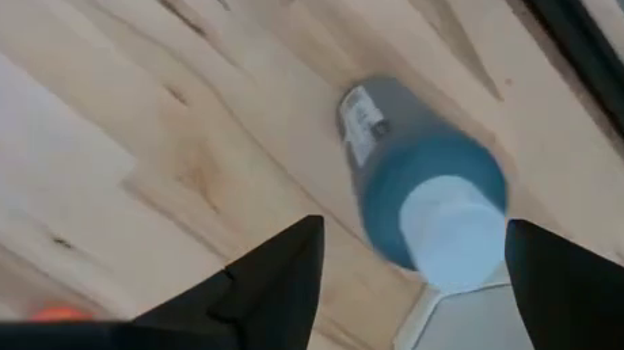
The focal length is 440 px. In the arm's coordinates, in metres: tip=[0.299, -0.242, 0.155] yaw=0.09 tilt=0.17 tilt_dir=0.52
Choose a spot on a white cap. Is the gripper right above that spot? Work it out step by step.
White cap: at (451, 220)
Where the gripper would land: (418, 235)
Error right in the picture ≈ 0.007 m
Error up in the picture ≈ 0.004 m
Picture right, in the arm's axes = (cos(yaw), sin(yaw)) = (cos(0.09), sin(0.09)) = (0.996, 0.090)
Picture up, in the arm's axes = (-sin(yaw), cos(yaw)) = (-0.090, 0.996)
Move = error right × picture right + error up × picture up = 0.007 × (0.996, 0.090) + 0.004 × (-0.090, 0.996) = (0.007, 0.005) m
Target = tip + move = (0.299, -0.242) + (0.007, 0.005) = (0.306, -0.237) m
Distance to move = √(0.007² + 0.005²) = 0.009 m
Lined up (within 0.02 m)? 0.009 < 0.02, so yes
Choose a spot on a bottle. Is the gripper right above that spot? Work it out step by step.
Bottle: at (430, 185)
Where the gripper would land: (418, 235)
Error right in the picture ≈ 0.006 m
Error up in the picture ≈ 0.009 m
Picture right, in the arm's axes = (cos(yaw), sin(yaw)) = (cos(0.09), sin(0.09)) = (0.996, 0.090)
Picture up, in the arm's axes = (-sin(yaw), cos(yaw)) = (-0.090, 0.996)
Move = error right × picture right + error up × picture up = 0.006 × (0.996, 0.090) + 0.009 × (-0.090, 0.996) = (0.005, 0.010) m
Target = tip + move = (0.299, -0.242) + (0.005, 0.010) = (0.304, -0.232) m
Distance to move = √(0.005² + 0.010²) = 0.011 m
Lined up (within 0.02 m)? 0.011 < 0.02, so yes
